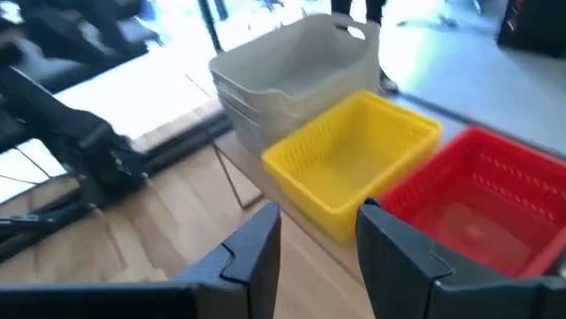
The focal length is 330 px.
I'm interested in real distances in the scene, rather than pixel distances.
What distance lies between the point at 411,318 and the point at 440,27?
10.253 feet

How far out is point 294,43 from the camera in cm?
51.4

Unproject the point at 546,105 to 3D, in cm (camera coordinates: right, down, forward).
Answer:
(145.6, -30.0, 175.4)

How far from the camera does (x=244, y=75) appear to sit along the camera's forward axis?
48.8 cm

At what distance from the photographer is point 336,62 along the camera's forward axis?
0.538m

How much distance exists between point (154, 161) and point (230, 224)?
269 millimetres

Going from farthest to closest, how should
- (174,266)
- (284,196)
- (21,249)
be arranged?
(21,249) → (174,266) → (284,196)

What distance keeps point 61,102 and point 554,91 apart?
2.351 metres

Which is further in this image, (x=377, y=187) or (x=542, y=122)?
(x=542, y=122)

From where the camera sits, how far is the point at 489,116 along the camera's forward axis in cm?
178.2

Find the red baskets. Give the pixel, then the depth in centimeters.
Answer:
[495, 199], 31.3 centimeters

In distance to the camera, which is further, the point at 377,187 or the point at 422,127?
the point at 422,127

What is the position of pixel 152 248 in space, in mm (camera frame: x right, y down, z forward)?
(-224, 152, 562)

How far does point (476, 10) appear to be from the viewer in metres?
2.706

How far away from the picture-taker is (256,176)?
1.408ft

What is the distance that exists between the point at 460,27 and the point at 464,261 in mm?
3155

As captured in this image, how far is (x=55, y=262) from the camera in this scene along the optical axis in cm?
57.2

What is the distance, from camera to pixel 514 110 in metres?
1.777
